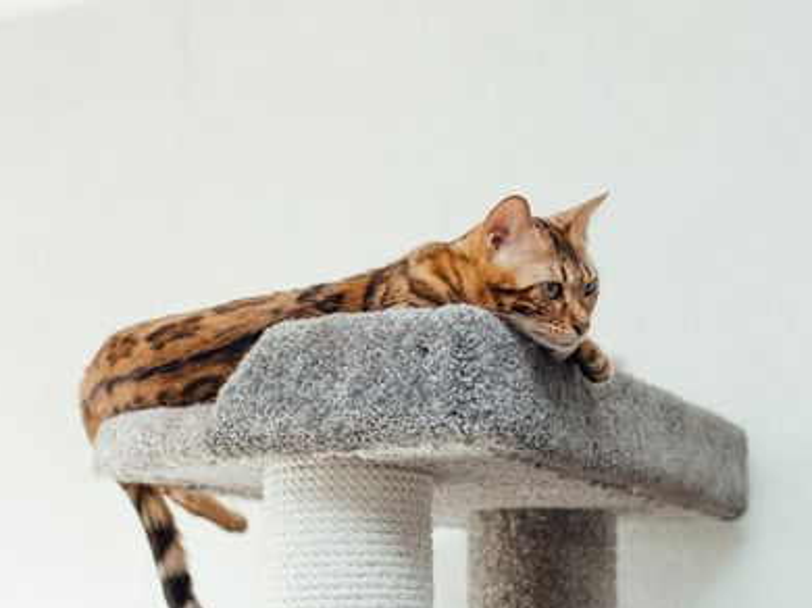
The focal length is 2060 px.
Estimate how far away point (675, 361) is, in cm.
201.4
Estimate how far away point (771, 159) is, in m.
2.000
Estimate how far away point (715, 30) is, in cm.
205.6
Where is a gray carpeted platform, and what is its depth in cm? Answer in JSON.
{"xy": [440, 419], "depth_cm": 139.8}
